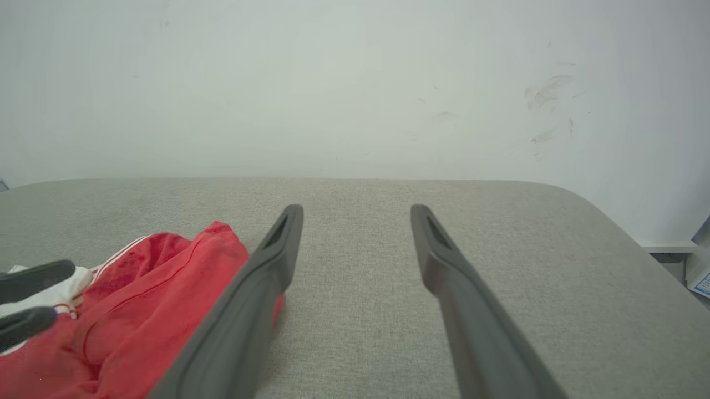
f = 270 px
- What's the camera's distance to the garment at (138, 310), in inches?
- 7.1 inches
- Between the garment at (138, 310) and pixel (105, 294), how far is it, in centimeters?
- 7.5 centimeters
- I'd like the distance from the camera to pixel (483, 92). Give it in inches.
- 20.5 inches
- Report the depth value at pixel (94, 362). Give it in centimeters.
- 15.4 centimeters
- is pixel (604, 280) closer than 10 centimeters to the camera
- no
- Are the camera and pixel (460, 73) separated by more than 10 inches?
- yes
